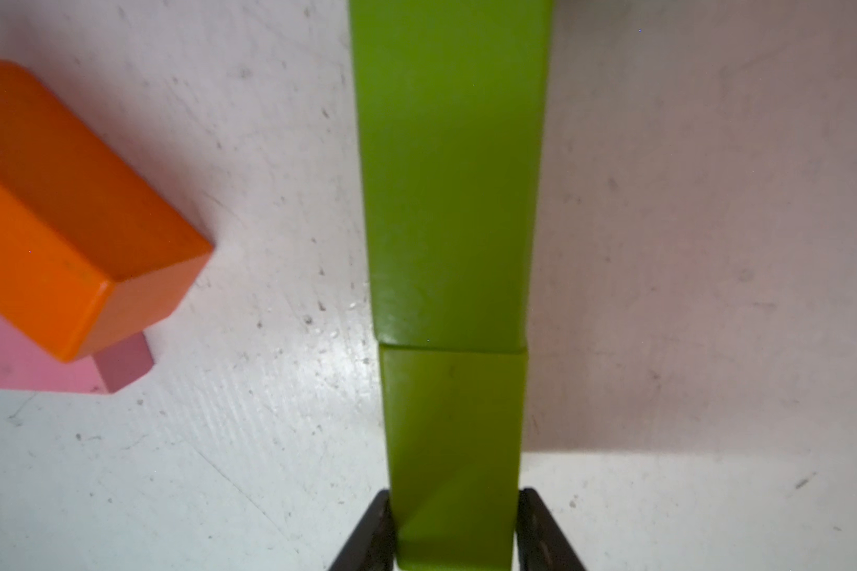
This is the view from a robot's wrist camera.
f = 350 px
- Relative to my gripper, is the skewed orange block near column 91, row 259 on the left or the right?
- Left.
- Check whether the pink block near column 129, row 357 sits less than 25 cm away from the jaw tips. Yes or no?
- Yes.
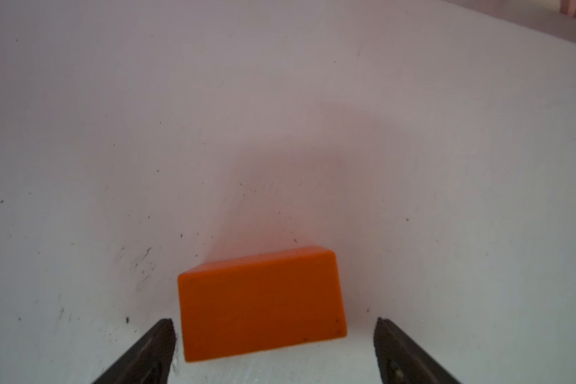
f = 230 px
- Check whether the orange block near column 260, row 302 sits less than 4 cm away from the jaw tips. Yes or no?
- Yes.
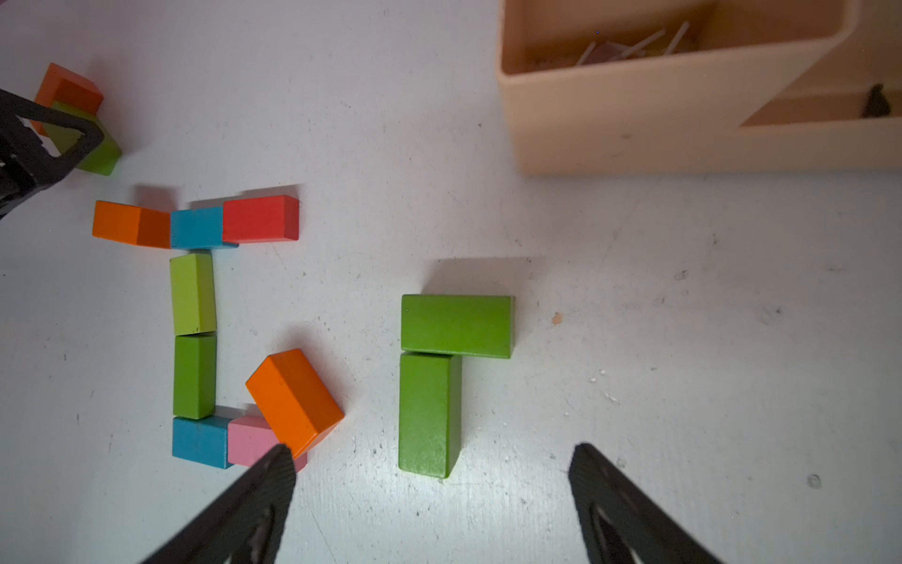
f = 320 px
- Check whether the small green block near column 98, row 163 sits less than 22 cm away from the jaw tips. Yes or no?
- No.
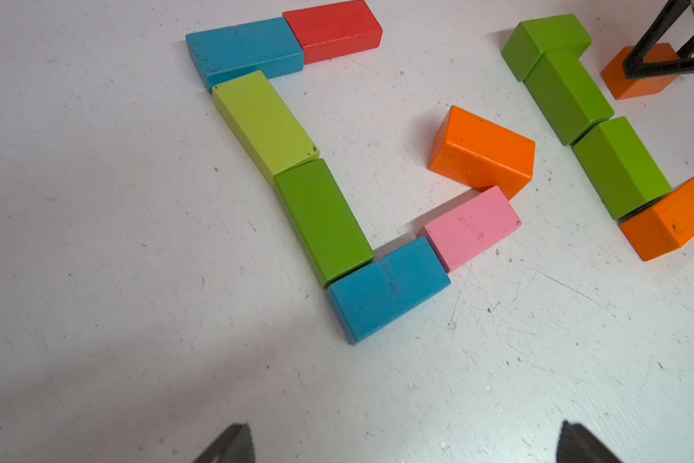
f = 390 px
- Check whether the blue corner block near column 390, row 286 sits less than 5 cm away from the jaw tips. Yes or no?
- No.
